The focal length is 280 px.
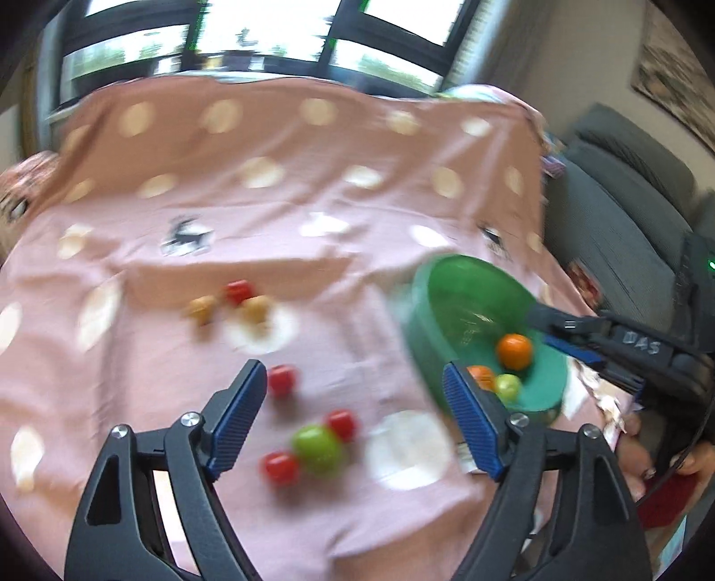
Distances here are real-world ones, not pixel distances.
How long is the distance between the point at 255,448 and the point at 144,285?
19.4 cm

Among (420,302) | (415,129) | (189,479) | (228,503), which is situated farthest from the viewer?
(415,129)

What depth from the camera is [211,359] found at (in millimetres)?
217

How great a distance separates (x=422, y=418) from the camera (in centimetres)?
20.5

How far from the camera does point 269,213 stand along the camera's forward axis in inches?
15.00

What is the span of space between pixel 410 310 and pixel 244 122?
0.46 meters

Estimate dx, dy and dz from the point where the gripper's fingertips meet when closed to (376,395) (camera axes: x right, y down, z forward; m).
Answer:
(0.016, 0.055, 0.096)

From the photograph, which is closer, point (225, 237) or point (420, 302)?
point (420, 302)

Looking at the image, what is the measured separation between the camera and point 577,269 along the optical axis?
1.727 feet

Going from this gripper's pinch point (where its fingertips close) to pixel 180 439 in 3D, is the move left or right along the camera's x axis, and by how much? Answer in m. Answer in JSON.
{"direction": "left", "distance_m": 0.051}

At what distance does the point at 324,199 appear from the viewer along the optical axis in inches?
17.10

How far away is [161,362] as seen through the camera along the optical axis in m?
0.20

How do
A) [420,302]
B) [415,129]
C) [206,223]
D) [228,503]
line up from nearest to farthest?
[228,503] < [420,302] < [206,223] < [415,129]

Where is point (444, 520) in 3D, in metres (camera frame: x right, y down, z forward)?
(0.063, 0.167, 0.141)

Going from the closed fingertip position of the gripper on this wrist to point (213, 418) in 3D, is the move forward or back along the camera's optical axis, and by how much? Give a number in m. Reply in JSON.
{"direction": "back", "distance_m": 0.059}

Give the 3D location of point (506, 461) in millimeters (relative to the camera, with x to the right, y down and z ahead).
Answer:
(41, 47, 57)

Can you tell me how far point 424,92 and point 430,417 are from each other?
5.120ft

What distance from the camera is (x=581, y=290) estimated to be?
1.692ft

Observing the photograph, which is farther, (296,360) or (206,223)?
(206,223)

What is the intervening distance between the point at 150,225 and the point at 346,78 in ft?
3.85

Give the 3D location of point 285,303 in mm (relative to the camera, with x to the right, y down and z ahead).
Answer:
(-78, 11, 287)

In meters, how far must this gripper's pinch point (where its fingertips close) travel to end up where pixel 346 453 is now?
0.11

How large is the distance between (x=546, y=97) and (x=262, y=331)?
148.9 centimetres

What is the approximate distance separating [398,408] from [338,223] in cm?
26.9

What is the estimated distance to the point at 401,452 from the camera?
19.4 centimetres

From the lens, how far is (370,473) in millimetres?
182

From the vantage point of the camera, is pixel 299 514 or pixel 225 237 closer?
pixel 299 514
